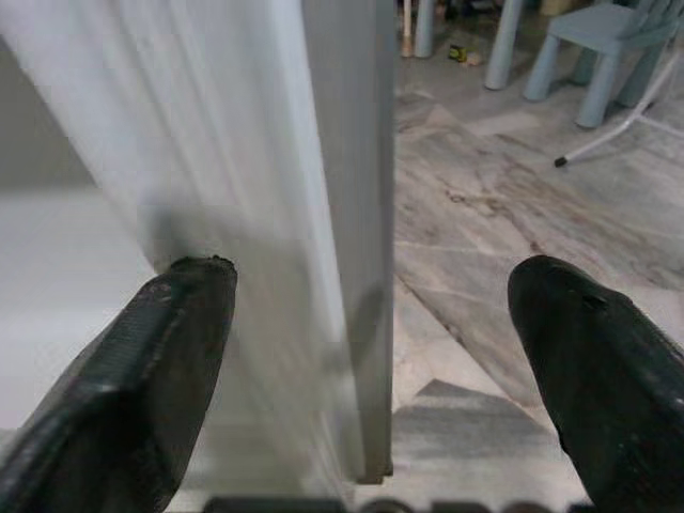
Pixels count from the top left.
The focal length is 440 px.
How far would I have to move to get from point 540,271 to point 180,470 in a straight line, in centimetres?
8 centimetres.
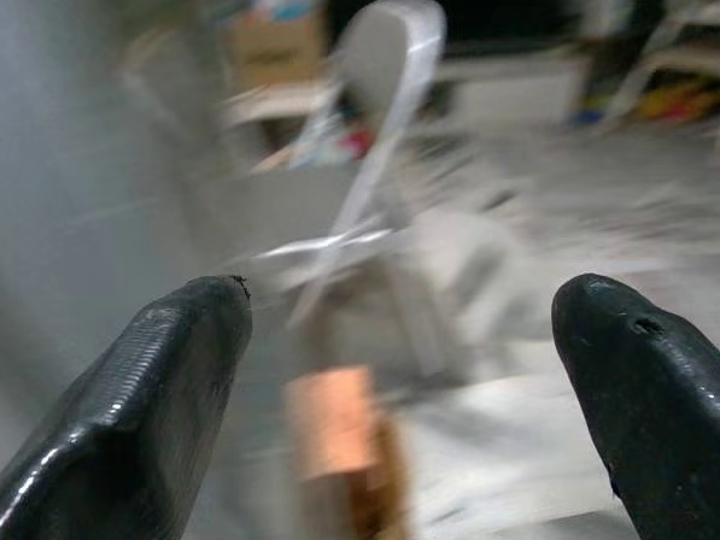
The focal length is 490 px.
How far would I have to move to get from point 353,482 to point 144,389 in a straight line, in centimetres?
78 centimetres.
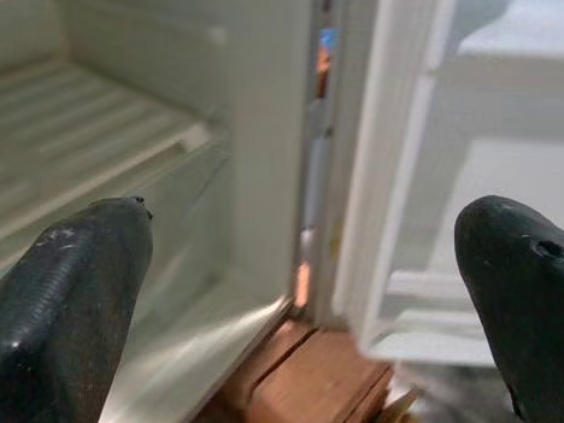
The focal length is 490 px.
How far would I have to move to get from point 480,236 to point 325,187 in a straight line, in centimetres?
40 centimetres.
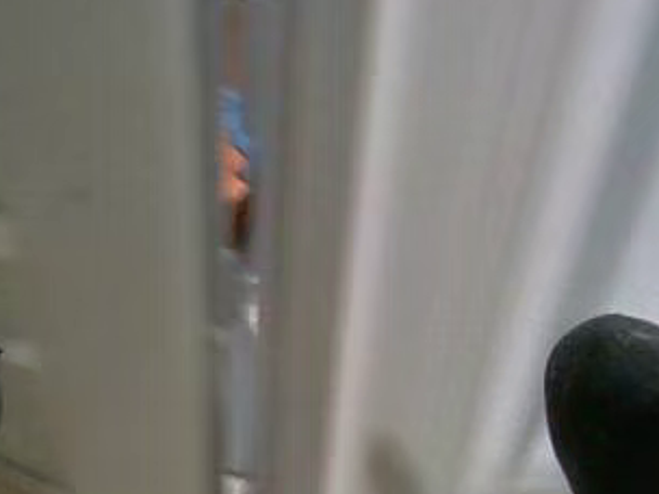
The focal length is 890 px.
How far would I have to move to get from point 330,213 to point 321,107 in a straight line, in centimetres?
4 centimetres.
